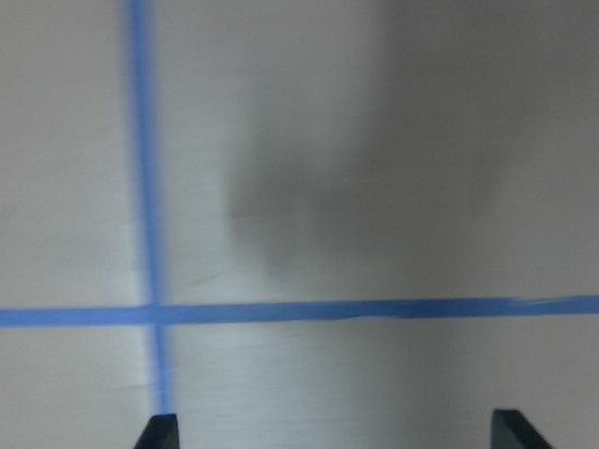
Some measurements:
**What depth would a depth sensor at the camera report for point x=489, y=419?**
26.2 cm.

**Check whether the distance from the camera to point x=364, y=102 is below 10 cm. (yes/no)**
No.

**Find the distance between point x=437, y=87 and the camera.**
21.6 cm.

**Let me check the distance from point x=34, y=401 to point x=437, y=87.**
24.8 cm.

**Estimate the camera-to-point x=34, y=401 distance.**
25.9 cm.

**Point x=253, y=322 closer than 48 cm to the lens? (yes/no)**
Yes.

